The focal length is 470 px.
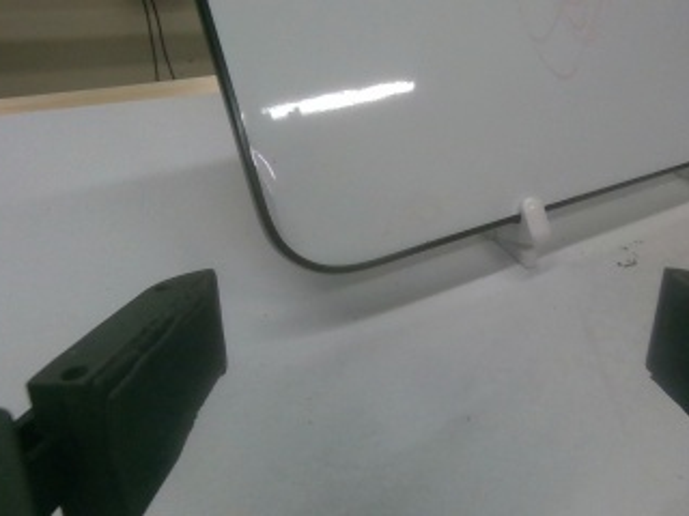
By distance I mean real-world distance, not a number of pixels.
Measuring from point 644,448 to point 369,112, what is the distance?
17.0cm

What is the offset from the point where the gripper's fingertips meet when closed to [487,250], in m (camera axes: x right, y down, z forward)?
(0.056, -0.012, 0.131)

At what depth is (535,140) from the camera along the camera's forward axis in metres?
0.226

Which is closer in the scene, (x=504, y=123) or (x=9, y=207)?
(x=504, y=123)

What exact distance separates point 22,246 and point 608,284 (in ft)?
0.969

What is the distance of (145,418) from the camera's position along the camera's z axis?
0.067 m

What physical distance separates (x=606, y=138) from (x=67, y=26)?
1.545 metres

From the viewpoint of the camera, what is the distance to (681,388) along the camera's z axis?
78mm

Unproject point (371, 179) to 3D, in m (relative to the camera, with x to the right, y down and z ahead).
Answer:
(0.012, -0.033, 0.199)

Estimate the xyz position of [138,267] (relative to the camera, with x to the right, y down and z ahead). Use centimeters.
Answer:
(-9.9, 0.5, 23.7)

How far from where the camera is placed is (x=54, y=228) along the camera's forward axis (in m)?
0.260

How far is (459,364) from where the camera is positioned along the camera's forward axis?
0.190 m

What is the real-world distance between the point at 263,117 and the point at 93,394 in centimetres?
14.7

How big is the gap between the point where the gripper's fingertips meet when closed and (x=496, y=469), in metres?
0.086

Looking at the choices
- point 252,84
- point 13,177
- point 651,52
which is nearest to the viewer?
point 252,84

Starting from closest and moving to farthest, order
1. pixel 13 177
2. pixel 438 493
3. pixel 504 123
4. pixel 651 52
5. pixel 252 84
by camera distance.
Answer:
pixel 438 493 → pixel 252 84 → pixel 504 123 → pixel 651 52 → pixel 13 177

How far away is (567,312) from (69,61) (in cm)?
155.4

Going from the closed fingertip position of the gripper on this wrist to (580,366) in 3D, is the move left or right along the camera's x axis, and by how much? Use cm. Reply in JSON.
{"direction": "right", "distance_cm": 7.8}

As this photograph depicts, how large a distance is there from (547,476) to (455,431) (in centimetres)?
3.4

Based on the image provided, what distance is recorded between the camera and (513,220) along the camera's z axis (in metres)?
0.221

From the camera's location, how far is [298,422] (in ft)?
0.565

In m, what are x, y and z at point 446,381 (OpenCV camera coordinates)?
(0.041, 0.049, 0.184)

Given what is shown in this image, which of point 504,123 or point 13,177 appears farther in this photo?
point 13,177

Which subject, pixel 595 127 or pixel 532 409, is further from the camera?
pixel 595 127

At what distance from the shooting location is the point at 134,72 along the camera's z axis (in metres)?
1.423

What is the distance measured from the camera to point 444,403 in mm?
177

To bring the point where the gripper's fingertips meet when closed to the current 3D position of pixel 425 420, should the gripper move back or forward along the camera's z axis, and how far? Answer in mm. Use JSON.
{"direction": "forward", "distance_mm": 59}
